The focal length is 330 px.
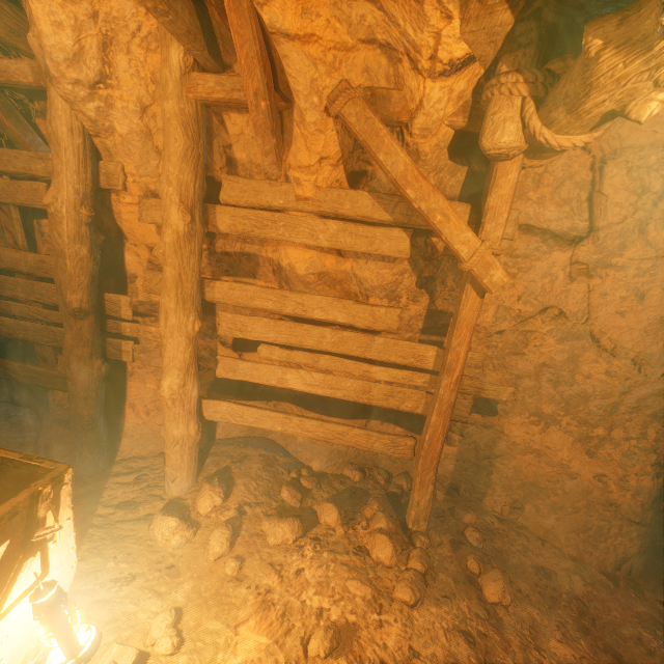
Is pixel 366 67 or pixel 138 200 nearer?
pixel 366 67

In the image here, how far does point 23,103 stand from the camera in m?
3.45

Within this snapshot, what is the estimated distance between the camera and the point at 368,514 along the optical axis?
366 centimetres

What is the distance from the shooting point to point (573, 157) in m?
2.86

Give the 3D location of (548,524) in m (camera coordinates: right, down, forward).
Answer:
(2.30, 2.05, 3.53)

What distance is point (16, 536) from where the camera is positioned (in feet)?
5.14

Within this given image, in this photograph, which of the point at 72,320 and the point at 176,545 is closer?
the point at 176,545

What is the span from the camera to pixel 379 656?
2404 mm

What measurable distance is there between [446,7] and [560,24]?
94 centimetres

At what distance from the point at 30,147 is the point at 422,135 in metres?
3.87

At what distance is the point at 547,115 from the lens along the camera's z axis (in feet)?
6.39

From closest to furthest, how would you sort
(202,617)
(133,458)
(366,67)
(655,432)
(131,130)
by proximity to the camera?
1. (366,67)
2. (202,617)
3. (131,130)
4. (655,432)
5. (133,458)

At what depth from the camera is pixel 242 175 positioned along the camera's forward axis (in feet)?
10.6

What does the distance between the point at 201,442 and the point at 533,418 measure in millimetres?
4045

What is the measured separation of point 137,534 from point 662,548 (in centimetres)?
561

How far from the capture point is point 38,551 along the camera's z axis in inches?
67.2

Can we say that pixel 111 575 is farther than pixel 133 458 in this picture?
No

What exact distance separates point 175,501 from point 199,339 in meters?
1.82

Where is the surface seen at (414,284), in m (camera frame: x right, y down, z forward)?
(0.86, -0.49, 3.46)

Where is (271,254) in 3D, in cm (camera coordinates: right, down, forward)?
(-65, -83, 355)

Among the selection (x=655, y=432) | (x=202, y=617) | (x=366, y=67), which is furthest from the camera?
(x=655, y=432)

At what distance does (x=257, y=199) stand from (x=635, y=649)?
5.01 m

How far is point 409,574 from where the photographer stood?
2842 mm
